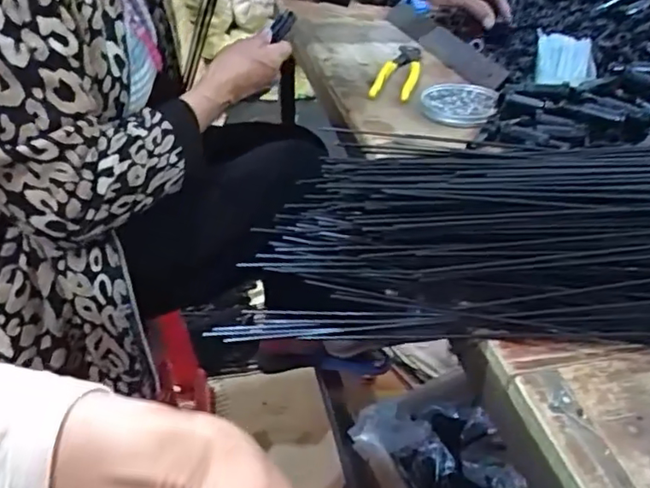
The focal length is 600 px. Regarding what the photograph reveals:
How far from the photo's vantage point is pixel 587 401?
350 millimetres

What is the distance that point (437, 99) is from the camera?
2.244 feet

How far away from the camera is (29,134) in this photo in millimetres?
501

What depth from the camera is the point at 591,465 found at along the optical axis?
0.316 m

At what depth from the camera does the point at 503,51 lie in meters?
0.767

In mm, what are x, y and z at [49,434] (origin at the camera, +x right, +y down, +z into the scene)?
(-130, 90, 284)

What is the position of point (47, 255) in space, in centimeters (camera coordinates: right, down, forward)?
(-27.7, 1.2, 59.7)

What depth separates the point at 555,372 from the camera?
1.201 ft

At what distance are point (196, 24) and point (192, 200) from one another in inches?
66.11

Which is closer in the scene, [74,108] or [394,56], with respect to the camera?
[74,108]

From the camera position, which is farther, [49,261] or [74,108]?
[49,261]

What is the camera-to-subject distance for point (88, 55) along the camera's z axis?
547 mm

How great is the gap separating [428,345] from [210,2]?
4.632 feet

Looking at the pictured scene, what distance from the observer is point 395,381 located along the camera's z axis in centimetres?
129.8

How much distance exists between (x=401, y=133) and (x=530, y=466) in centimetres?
56.2

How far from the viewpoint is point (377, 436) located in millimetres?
931

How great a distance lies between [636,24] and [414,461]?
2.200ft

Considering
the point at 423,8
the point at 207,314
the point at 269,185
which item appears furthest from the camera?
the point at 423,8

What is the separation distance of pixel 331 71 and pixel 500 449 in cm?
61.8

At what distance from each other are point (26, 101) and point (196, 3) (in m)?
1.742

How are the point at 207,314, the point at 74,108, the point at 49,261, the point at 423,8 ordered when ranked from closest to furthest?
the point at 74,108 < the point at 49,261 < the point at 207,314 < the point at 423,8

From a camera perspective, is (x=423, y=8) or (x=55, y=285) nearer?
(x=55, y=285)

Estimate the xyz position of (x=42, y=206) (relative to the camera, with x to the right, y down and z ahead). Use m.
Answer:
(-0.249, -0.033, 0.528)
